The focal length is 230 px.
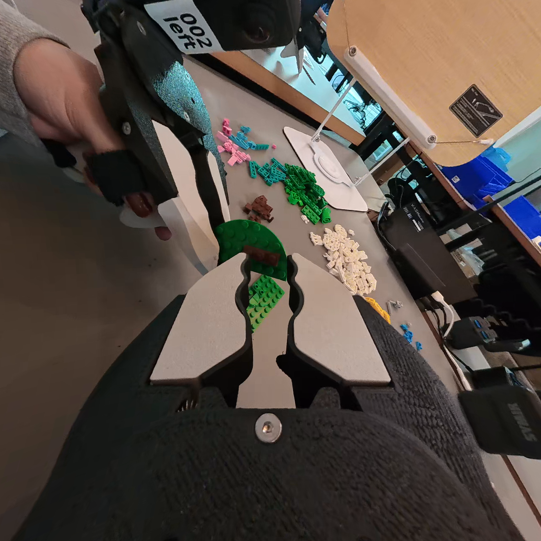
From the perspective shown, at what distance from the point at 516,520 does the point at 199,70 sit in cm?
80.9

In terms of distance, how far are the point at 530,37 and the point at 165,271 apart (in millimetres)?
573

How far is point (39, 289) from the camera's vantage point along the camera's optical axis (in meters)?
0.143

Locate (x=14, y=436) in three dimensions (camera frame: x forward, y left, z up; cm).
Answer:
(11.1, 12.5, -8.1)

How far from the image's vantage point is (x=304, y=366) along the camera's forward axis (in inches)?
2.74

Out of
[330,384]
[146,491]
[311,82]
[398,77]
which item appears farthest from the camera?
[311,82]

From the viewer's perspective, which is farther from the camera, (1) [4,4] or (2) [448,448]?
(1) [4,4]

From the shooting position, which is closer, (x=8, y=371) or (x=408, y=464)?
(x=408, y=464)

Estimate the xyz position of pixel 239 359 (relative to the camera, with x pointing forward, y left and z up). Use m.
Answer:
(0.070, 0.010, -0.028)

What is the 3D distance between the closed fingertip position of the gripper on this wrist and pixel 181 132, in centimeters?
10.3

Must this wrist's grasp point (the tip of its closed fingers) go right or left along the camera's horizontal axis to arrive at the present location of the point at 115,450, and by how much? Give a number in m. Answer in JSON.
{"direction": "left", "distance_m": 0.033}

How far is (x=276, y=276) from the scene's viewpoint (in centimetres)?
14.8

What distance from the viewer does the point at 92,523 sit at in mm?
38

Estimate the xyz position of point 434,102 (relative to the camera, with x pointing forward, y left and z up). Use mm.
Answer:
(370, -267, 274)

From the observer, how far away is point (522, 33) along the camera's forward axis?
319 millimetres

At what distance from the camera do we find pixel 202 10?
0.397ft

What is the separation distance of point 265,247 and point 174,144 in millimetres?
79

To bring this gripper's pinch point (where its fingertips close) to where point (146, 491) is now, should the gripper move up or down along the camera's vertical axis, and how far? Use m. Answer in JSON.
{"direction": "down", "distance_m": 0.048}

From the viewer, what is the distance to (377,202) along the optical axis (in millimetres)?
599

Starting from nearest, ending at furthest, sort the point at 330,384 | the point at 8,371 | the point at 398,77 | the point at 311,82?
1. the point at 330,384
2. the point at 8,371
3. the point at 398,77
4. the point at 311,82

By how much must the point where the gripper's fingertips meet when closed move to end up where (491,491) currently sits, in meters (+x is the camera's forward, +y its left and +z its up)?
(-0.100, -0.044, -0.051)

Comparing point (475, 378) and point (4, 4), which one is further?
point (475, 378)

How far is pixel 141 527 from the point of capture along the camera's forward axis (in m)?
0.038

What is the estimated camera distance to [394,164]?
2562 millimetres

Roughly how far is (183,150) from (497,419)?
18.69 inches

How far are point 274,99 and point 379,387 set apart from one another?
0.645 metres

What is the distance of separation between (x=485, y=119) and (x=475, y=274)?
11.828ft
